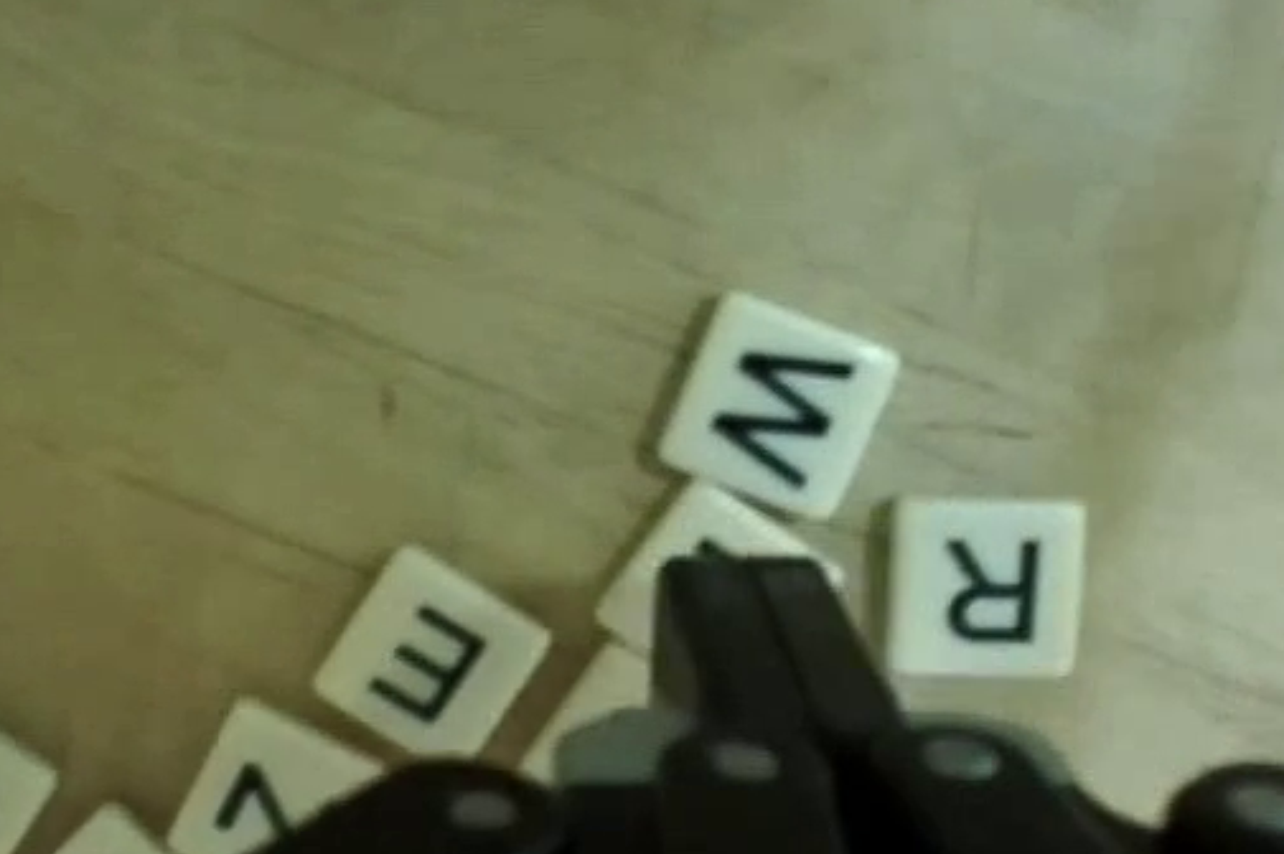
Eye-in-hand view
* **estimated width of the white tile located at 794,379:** 0.8 inches
